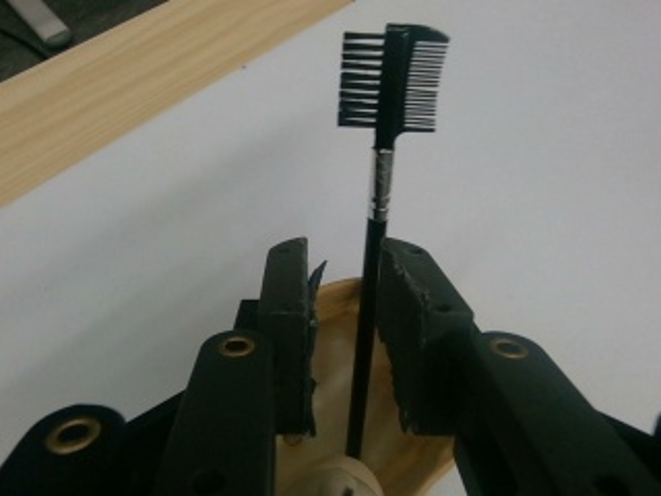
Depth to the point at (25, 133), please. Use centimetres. 25.4cm or so.
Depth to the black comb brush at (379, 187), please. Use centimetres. 9.9cm or so.
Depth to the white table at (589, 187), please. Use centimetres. 27.4cm or so.
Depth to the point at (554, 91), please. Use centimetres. 30.2cm or so.
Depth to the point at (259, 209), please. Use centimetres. 23.6cm or so.
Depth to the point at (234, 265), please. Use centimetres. 22.2cm or so.
